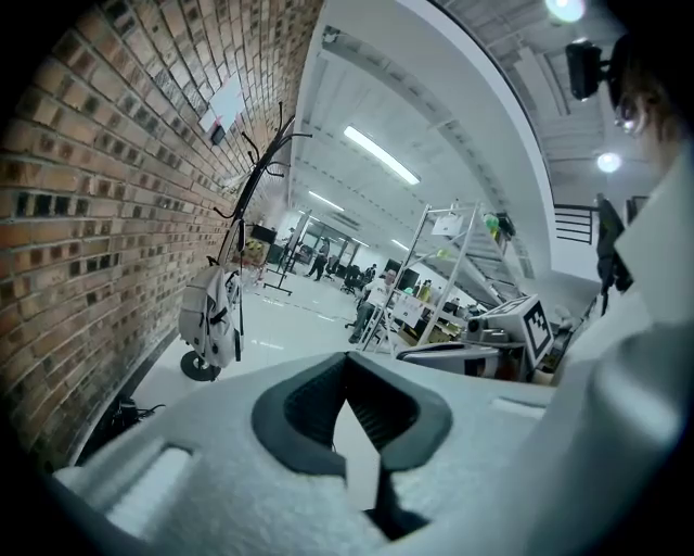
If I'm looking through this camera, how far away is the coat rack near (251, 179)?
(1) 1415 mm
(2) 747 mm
2
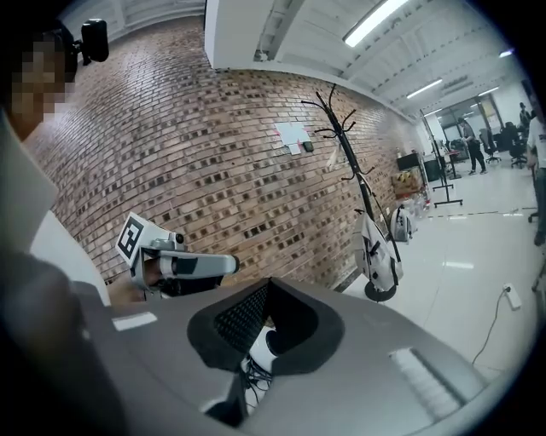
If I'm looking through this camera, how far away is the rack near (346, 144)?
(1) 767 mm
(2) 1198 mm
1
